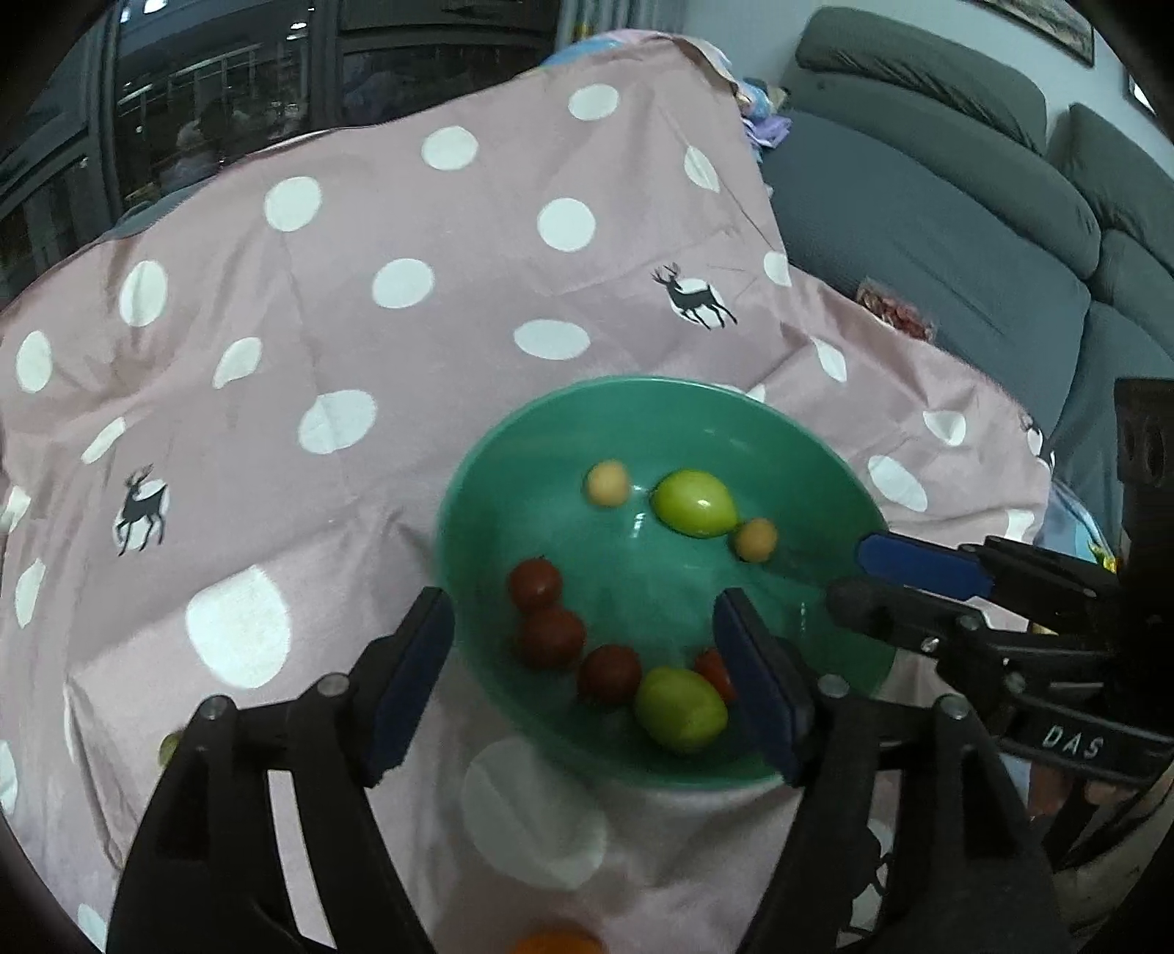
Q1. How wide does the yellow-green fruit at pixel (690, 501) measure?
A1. Something like 48 mm.

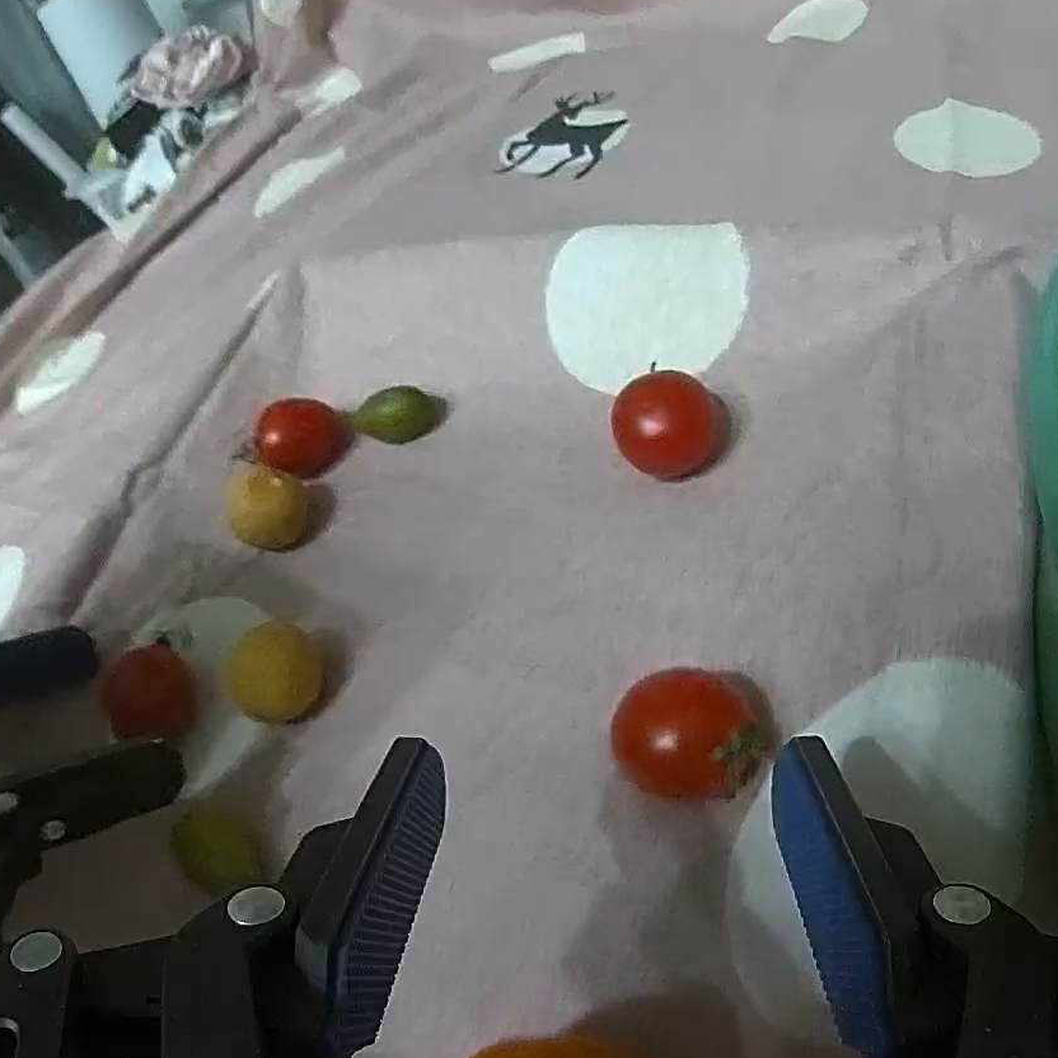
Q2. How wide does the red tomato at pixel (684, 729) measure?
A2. Something like 30 mm.

